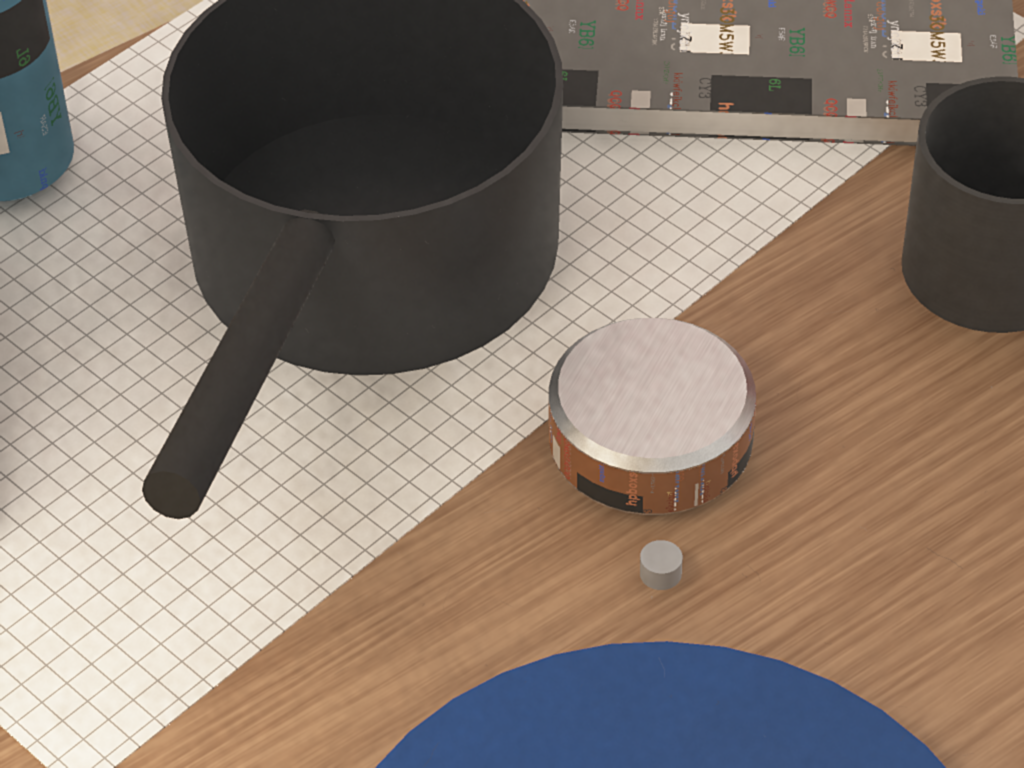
[request] Camera-to-pot seen at (355,150) range in centimetres? Digits only.
[reply] 121.9
[request] Camera-to-point at (991,503) range in centimetres? Digits only.
[reply] 107.7
[request] Camera-to-point at (1019,457) range in centimetres? Digits only.
[reply] 109.4
[request] Camera-to-cap seen at (661,565) range in centimetres? Digits only.
[reply] 104.5
[request] Camera-to-can seen at (651,416) range in centimetres? Digits only.
[reply] 106.5
[request] Camera-to-point at (833,464) range in centimetres? Digits only.
[reply] 109.3
[request] Checking: how far is the point at (397,304) from my camera right now in centimetres? Digits only.
[reply] 109.8
[request] Of the two, the point at (179,6) and the point at (541,216), which one is farther back?
[reply] point at (179,6)
